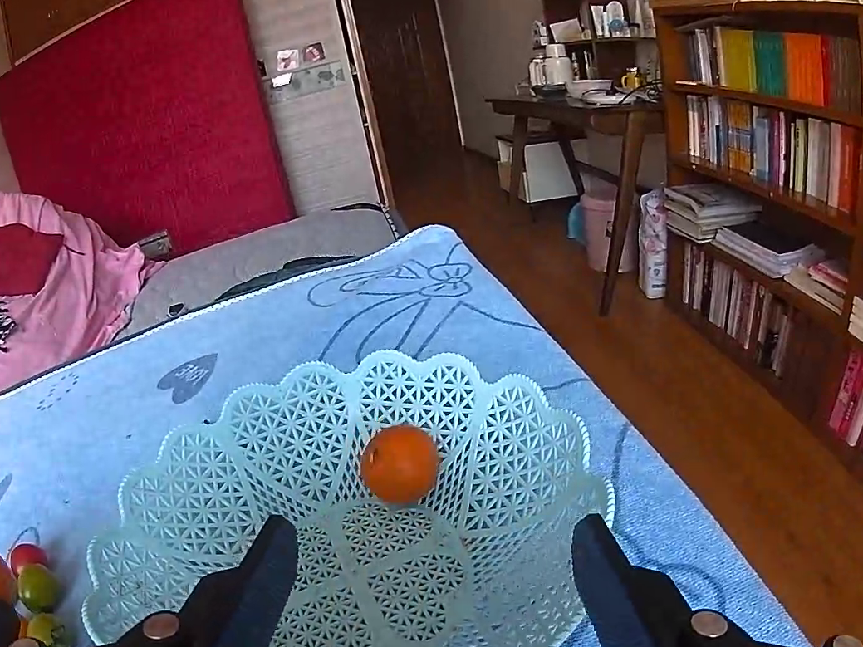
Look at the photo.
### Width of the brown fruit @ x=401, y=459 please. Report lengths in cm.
3.7 centimetres

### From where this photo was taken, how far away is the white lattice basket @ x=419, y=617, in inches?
7.8 inches

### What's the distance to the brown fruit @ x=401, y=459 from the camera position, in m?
0.238 metres

